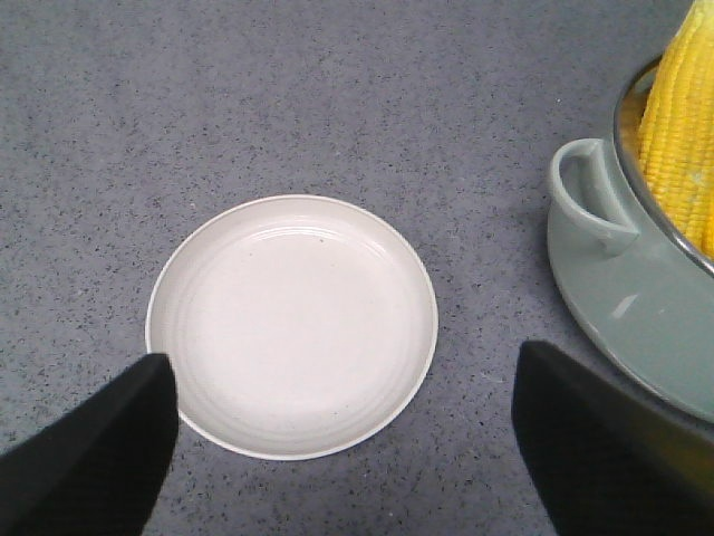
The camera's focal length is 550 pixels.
So how far away from us is the white plate at (290, 324) in this picture? Tell me briefly.
=> From the lens, the white plate at (290, 324) is about 0.391 metres away.
So how far away from us is pixel (672, 60) in this picture? Tell me briefly.
=> From the lens, pixel (672, 60) is about 0.339 metres away.
So how far away from us is pixel (511, 161) in this picture? Tell me briefly.
=> From the lens, pixel (511, 161) is about 0.495 metres away.
So how far away from us is pixel (372, 414) in this picture? Tell me briefly.
=> From the lens, pixel (372, 414) is about 0.348 metres away.
So how far away from us is pixel (150, 269) in this picture? Tell me briefly.
=> From the lens, pixel (150, 269) is about 0.420 metres away.
So how far away from us is pixel (243, 338) in this picture? Tell me briefly.
=> From the lens, pixel (243, 338) is about 0.384 metres away.
